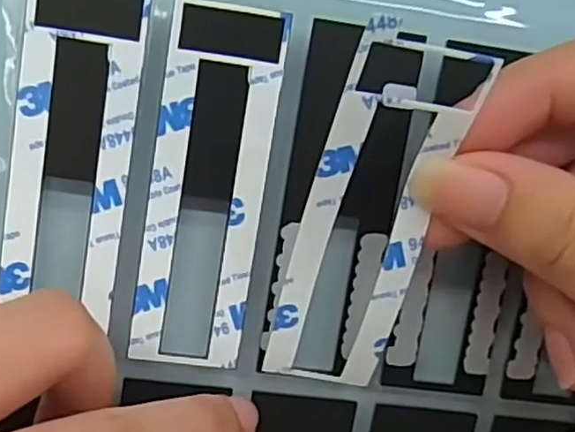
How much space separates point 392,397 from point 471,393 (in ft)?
0.069

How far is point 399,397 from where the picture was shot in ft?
0.587

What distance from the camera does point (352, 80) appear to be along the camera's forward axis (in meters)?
0.132

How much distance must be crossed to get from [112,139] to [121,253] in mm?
27

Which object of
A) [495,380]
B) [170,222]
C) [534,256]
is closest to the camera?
[534,256]

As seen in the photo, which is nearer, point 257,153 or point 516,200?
point 516,200

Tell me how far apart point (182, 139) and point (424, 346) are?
0.296 ft

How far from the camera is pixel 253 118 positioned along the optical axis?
159 millimetres

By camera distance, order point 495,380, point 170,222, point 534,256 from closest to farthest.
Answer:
point 534,256 → point 170,222 → point 495,380

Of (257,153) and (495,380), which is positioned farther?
(495,380)

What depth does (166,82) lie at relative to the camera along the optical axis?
153 mm

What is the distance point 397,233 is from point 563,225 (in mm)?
33

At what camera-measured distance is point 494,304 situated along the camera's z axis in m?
0.180

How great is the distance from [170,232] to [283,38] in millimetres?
53

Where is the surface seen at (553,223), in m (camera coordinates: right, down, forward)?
(0.050, 0.001, 0.134)

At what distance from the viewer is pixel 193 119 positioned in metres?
0.156

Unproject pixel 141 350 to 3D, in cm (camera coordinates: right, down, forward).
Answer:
(-3.6, 3.3, 16.2)

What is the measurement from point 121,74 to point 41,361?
0.070 meters

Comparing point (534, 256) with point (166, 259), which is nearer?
point (534, 256)

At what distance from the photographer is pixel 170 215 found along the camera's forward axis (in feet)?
0.518

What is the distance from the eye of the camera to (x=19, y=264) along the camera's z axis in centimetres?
15.2

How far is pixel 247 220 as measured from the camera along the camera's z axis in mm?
162

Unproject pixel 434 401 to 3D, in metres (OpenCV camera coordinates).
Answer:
(0.038, 0.048, 0.181)
